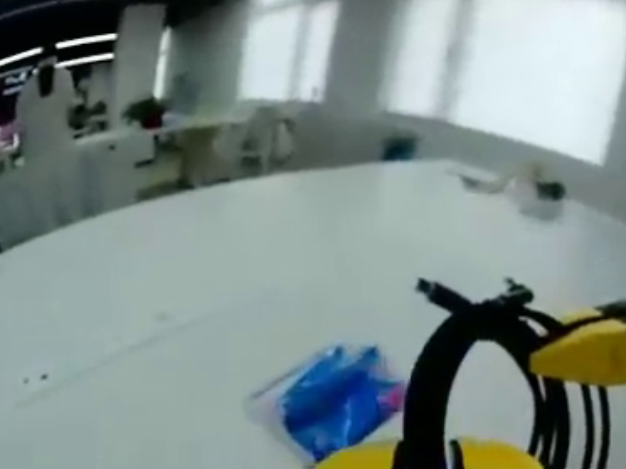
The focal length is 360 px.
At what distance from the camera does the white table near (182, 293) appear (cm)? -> 51.5 cm
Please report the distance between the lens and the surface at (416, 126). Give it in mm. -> 2458 mm
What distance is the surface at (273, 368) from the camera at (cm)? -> 37.4 cm
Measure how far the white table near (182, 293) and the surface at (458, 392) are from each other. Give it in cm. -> 40.7 cm
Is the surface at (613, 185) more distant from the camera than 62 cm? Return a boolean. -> true
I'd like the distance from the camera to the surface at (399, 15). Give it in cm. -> 238.2 cm
